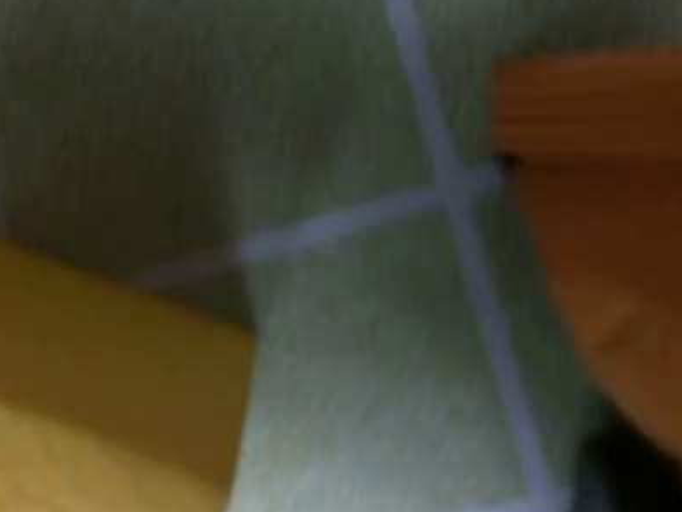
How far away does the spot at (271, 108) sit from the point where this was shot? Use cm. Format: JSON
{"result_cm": 11.9}
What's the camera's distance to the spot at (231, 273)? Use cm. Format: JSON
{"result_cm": 12.4}
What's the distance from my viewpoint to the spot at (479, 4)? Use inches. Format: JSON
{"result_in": 4.6}
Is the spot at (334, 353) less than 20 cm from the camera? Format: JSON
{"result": true}
